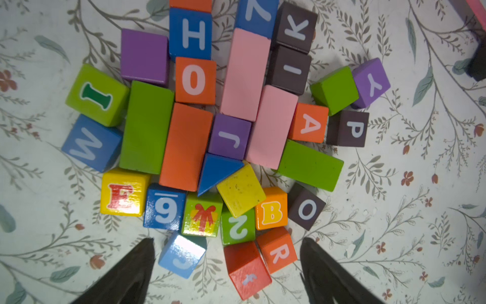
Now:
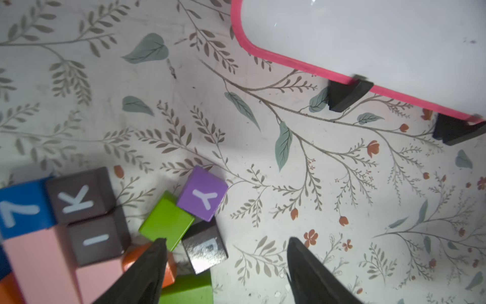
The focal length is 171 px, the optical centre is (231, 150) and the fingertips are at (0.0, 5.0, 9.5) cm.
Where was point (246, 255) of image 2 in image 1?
[360, 163]
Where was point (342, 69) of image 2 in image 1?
out of view
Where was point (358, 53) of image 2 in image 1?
out of view
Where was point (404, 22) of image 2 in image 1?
out of view
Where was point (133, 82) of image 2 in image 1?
out of view
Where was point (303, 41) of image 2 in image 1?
out of view
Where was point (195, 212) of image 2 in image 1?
[361, 93]
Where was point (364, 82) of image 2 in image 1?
out of view
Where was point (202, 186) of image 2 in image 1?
[375, 75]
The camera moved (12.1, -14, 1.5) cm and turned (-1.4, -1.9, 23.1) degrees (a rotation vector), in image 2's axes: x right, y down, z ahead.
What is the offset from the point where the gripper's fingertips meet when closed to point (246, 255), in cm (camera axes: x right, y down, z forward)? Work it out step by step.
In image 1: (360, 163)
Lens distortion: small
Without the rotation = (360, 163) rotated by (1.4, 1.9, -23.1) degrees = (363, 105)
Shift in y = 105 - 255 = -150 px
Pixels from centre = 105 - 150 = -45 px
Depth = (focal length · move down - pixels from centre · move ahead) / shift = (171 · (-14) - (-45) · 1.5) / (-150) = (-2394 - (-67.5)) / (-150) = -2326.5 / (-150) = 15.5 cm
Right of the camera ≈ 1.4 cm
Down from the camera ≈ 8.9 cm
From the fingertips = (right, down, depth) - fingertips = (1.4, 8.9, 15.5) - (0.0, 5.0, 9.5) = (1.4, 3.9, 6.0) cm
Would closing now pinch that exact spot? no
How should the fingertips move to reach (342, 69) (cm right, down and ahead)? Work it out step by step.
In image 1: out of view, so can't triangulate
Estimated depth ≈ 13.1 cm
Right of the camera ≈ 8.6 cm
Down from the camera ≈ -5.8 cm
From the fingertips = (right, down, depth) - fingertips = (8.6, -5.8, 13.1) - (0.0, 5.0, 9.5) = (8.6, -10.8, 3.6) cm
Would closing now pinch that exact spot? no
